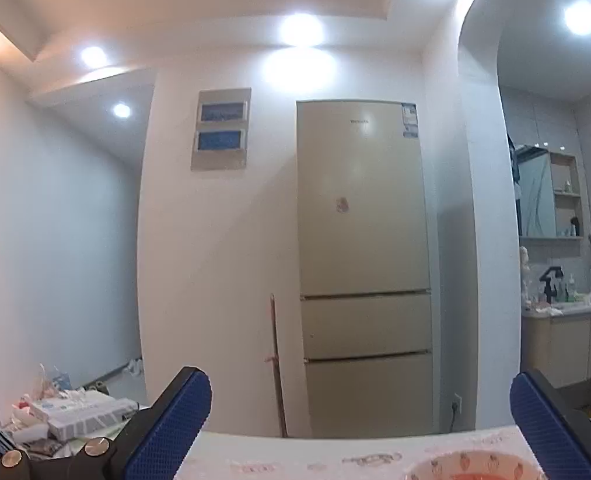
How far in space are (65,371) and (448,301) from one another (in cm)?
307.6

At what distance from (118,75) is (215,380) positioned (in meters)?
2.054

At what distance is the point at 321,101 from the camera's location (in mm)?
1444

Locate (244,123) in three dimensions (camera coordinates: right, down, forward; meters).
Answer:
(-0.308, -0.665, 1.971)

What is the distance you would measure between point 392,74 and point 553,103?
4.141ft

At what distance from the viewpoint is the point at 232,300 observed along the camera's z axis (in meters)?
1.840

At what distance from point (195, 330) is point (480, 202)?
1.559 m

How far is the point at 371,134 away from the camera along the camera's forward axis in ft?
4.669

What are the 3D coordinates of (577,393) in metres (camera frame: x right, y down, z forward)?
(1.900, 1.048, 1.725)

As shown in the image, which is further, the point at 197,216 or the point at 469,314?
the point at 197,216

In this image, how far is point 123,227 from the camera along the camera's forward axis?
3839 mm

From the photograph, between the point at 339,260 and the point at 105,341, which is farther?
the point at 105,341

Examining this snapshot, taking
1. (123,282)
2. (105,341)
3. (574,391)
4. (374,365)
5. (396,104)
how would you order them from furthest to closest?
(123,282) > (105,341) > (574,391) > (396,104) > (374,365)

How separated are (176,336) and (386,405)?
1.153 metres

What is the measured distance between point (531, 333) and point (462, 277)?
465 mm

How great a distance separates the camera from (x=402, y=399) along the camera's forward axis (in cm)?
129.0

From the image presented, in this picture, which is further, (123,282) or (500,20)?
(123,282)

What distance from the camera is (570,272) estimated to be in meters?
1.809

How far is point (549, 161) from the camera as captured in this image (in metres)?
1.883

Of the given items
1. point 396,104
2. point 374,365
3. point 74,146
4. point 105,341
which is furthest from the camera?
point 105,341

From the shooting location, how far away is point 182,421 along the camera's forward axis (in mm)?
91

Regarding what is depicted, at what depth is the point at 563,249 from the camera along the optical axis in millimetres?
1835

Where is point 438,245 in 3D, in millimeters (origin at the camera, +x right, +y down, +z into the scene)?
(789, 23, 1879)
